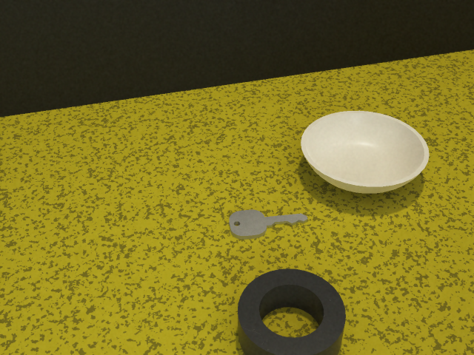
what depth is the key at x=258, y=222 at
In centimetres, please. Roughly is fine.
35 centimetres.

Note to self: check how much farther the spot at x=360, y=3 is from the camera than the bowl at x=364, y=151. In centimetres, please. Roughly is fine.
6 centimetres.

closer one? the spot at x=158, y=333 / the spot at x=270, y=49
The spot at x=158, y=333.

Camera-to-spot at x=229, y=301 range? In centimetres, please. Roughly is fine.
31 centimetres.

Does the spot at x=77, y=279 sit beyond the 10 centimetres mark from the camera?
Yes.

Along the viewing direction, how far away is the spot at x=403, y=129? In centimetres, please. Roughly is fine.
40 centimetres.

